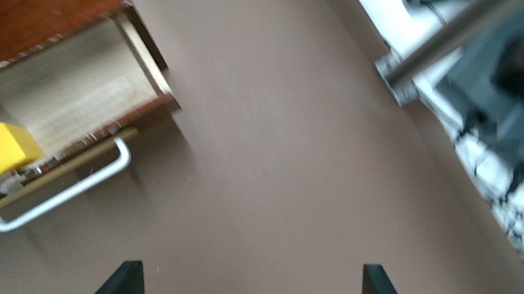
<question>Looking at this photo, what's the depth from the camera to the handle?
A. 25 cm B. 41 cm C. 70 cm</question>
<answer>B</answer>
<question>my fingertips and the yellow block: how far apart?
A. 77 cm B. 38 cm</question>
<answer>B</answer>
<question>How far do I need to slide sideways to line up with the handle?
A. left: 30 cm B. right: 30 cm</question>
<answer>A</answer>
